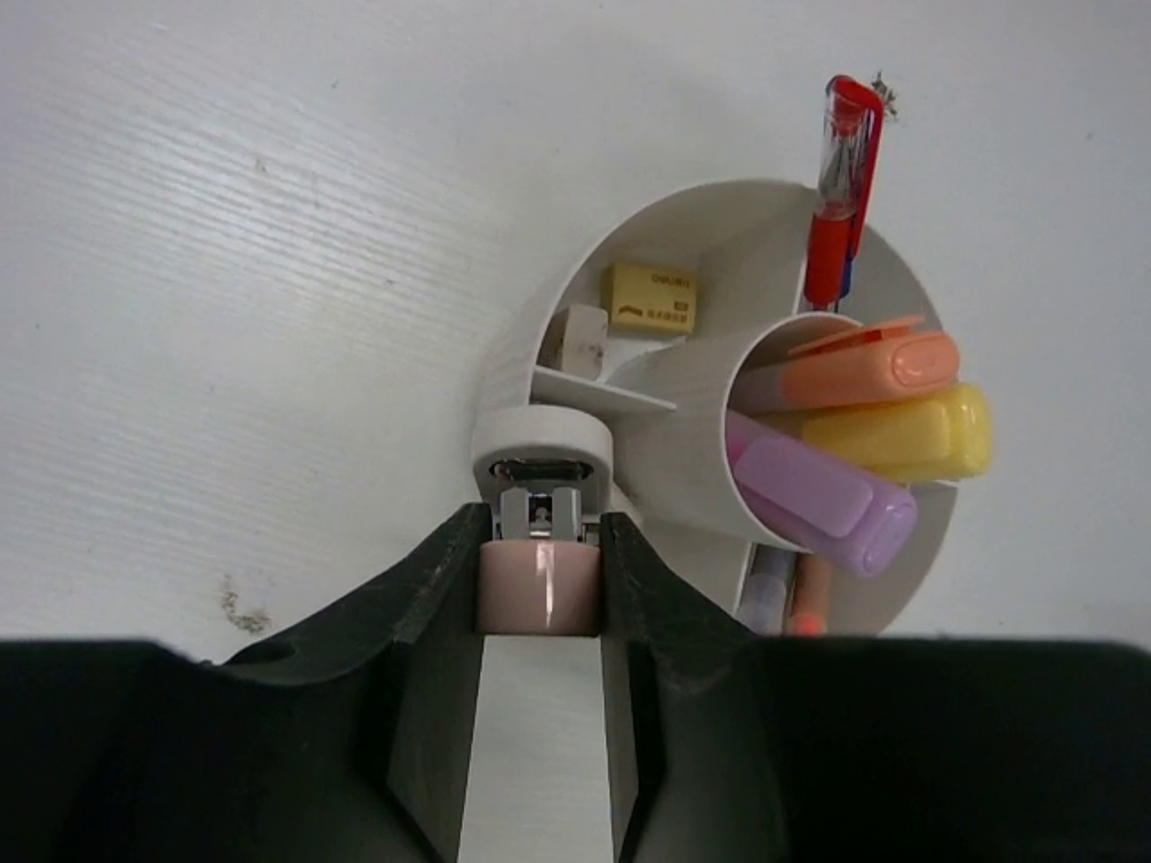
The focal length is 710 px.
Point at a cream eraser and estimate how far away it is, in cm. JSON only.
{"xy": [644, 297], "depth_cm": 24.9}
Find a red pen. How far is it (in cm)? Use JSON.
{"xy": [853, 115], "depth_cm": 16.9}
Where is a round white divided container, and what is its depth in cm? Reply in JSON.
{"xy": [738, 232], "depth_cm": 22.8}
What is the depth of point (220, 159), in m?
0.240
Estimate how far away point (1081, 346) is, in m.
0.373
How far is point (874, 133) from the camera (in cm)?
17.3
